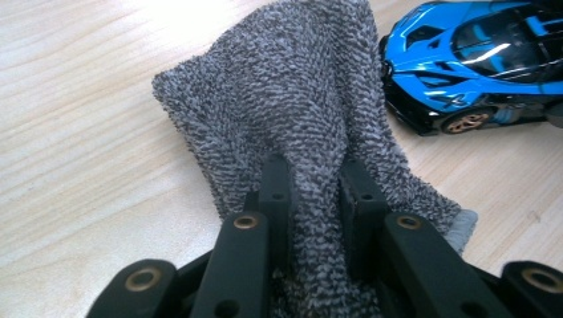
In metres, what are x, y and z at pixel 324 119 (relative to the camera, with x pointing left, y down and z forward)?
(-0.014, -0.013, 0.093)

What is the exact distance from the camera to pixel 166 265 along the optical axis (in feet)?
0.20

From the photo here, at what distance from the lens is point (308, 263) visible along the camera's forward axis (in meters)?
0.08

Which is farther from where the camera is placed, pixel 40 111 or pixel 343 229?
pixel 40 111

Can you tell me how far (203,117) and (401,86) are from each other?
3.81 inches

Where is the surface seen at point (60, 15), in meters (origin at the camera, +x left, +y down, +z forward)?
(0.125, -0.082, 0.162)

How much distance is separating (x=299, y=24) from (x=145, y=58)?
9.6 cm

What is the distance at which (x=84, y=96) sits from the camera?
142 millimetres

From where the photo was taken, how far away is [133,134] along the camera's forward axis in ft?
0.45

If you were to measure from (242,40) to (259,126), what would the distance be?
1.26 inches

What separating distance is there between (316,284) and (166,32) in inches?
6.15

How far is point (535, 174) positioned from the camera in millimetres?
147

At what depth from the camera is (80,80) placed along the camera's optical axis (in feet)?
0.48

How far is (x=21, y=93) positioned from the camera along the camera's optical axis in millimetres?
140

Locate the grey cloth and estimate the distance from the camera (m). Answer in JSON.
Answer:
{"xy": [292, 100], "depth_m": 0.093}

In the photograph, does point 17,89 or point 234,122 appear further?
point 17,89

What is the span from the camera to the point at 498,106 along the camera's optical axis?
0.430 feet

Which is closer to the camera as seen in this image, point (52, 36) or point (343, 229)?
point (343, 229)
